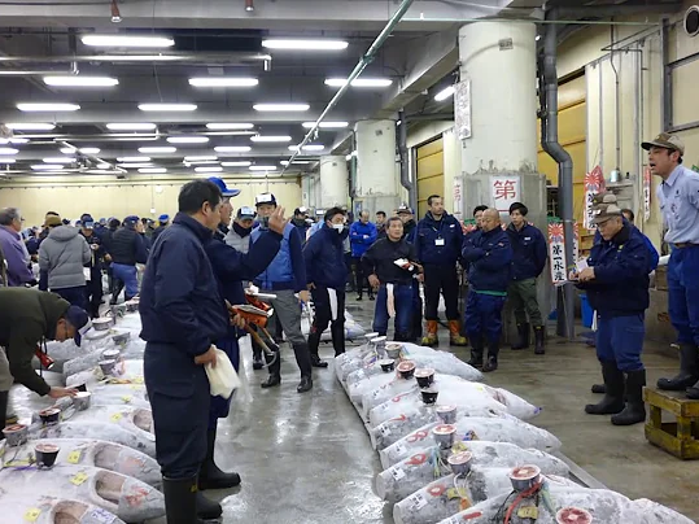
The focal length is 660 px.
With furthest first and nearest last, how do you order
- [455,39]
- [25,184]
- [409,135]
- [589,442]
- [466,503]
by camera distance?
[25,184] → [409,135] → [455,39] → [589,442] → [466,503]

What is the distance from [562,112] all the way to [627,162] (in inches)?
102

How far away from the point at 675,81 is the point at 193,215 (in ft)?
25.6

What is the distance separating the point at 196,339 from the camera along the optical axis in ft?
9.53

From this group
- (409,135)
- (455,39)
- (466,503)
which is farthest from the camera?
(409,135)

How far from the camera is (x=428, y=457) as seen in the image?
3316mm

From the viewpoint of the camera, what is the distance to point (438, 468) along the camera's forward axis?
3.21 meters

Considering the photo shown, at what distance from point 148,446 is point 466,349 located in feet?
16.2

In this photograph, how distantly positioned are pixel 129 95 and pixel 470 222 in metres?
10.2

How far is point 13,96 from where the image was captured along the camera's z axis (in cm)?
1506

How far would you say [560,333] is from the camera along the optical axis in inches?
346

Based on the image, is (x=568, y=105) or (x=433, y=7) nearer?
(x=433, y=7)

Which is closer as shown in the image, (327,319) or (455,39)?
(327,319)

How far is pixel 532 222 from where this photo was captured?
8507 millimetres

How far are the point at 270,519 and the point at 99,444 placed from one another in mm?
1026

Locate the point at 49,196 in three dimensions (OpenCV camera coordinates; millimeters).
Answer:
(-14368, -3140, 31410)

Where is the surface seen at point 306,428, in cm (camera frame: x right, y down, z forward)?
(-34, 131, 516)

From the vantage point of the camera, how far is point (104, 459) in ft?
11.8

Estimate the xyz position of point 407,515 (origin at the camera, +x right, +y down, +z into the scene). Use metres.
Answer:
(0.26, 1.14, 2.95)

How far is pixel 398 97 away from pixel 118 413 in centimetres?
1104

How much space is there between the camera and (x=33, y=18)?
8.72 metres

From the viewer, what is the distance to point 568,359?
7.34 m

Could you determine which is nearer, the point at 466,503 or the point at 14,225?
the point at 466,503
